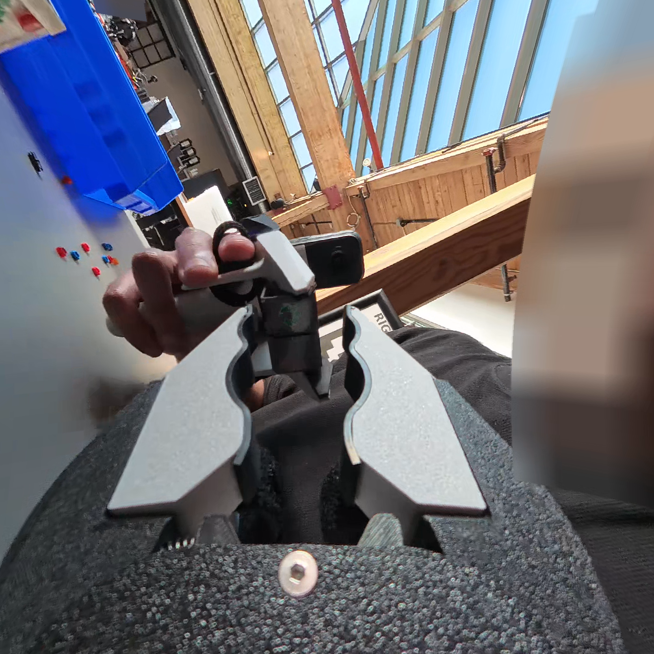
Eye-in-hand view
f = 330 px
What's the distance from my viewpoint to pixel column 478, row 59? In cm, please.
441.3 centimetres

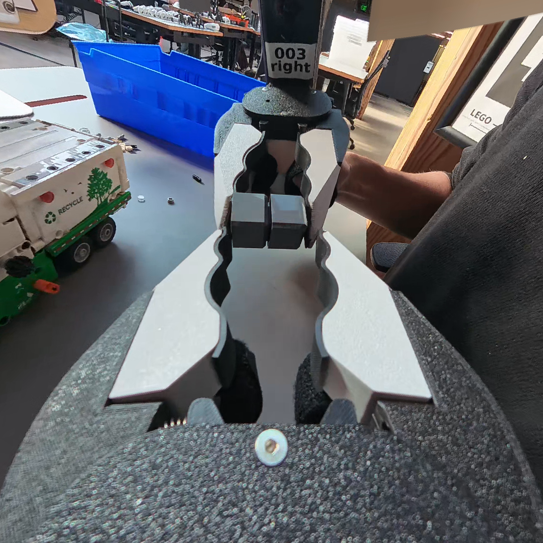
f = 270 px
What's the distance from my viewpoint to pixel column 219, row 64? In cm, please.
408.2 centimetres

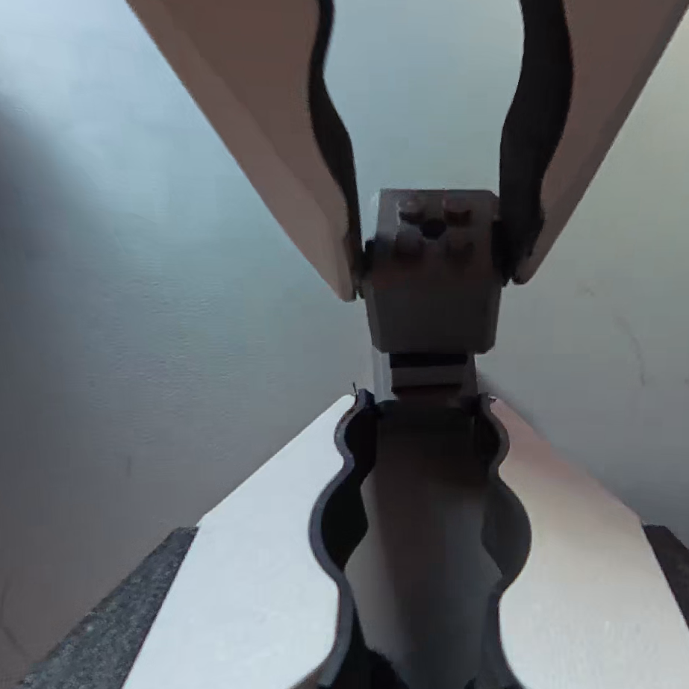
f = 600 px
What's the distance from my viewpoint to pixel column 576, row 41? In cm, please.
7.8 centimetres

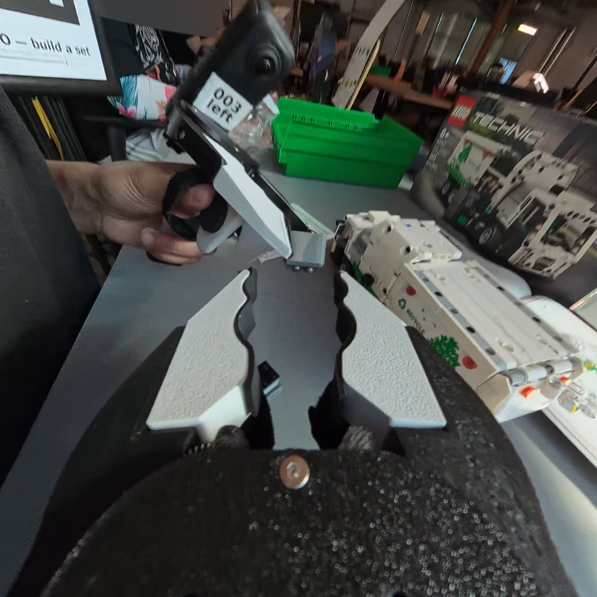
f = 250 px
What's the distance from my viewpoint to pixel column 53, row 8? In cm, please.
37.6 centimetres

